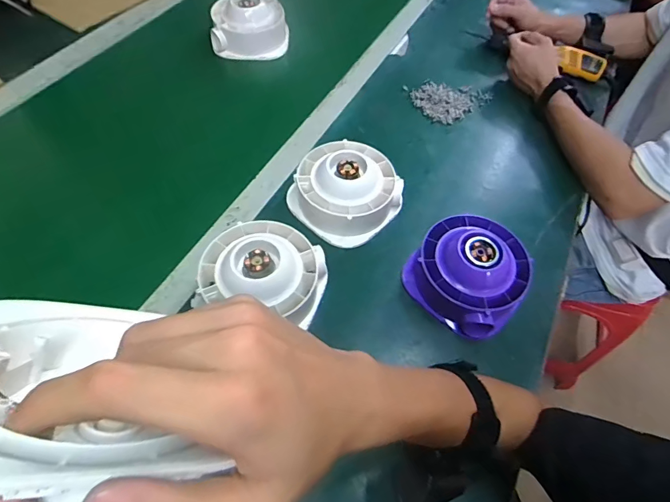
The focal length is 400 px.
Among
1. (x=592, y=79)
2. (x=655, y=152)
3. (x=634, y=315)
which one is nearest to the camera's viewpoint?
(x=655, y=152)

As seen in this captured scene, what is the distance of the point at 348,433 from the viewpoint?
18.8 centimetres

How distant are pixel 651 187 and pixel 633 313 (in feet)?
1.502

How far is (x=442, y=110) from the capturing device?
2.192 feet

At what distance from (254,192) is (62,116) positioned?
1.526 feet

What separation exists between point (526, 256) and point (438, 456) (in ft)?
0.897

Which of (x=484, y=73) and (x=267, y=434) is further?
(x=484, y=73)

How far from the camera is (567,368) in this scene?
3.582 ft

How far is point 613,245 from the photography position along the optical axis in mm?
716

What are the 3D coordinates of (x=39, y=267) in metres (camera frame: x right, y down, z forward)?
(-0.557, 0.031, 0.794)

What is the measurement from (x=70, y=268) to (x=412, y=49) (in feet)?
2.612

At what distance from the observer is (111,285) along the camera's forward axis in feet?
2.907

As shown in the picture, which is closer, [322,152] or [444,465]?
[444,465]

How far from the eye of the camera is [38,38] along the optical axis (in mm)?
717

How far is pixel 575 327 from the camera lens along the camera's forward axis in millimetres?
1186

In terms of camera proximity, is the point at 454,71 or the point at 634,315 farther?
the point at 634,315

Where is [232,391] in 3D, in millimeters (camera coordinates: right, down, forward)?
(-35, 49, 142)

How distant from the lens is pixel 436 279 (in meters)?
0.459

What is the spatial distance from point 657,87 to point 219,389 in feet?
2.738

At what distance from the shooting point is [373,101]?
0.678 meters

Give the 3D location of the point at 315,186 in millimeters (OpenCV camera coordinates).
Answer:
(-24, -82, 514)

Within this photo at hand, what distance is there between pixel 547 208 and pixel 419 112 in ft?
0.850

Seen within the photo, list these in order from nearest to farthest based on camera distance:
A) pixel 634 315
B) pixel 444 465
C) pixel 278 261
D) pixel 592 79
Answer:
pixel 444 465 < pixel 278 261 < pixel 592 79 < pixel 634 315
